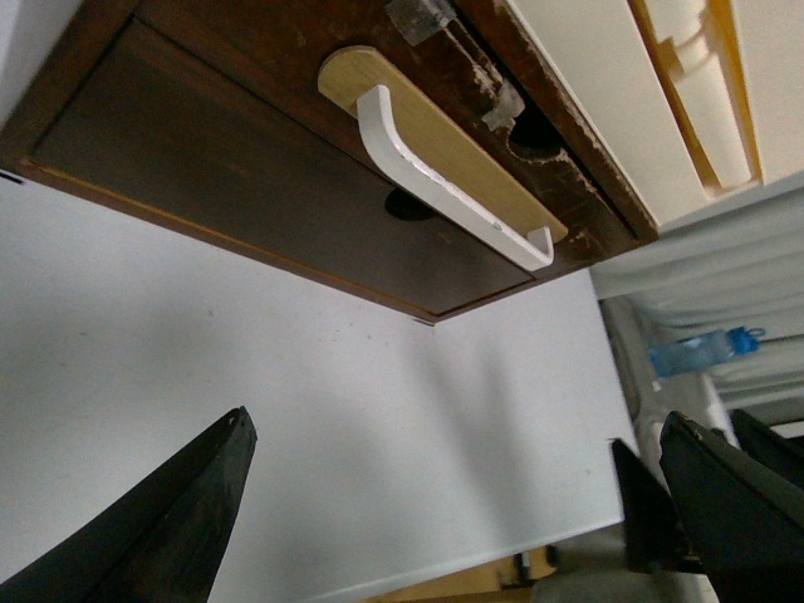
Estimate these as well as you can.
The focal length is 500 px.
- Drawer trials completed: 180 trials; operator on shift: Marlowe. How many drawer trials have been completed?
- A total of 180 trials have been completed.
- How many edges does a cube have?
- A cube has twelve edges.
- Is the blue bottle at <704, 353> more than 4.8cm in width?
- yes
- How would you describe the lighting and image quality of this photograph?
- Dim, uneven and slightly grainy.
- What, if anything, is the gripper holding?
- The gripper is not holding anything.
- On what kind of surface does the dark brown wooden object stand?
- The dark brown wooden object stands on a white surface.
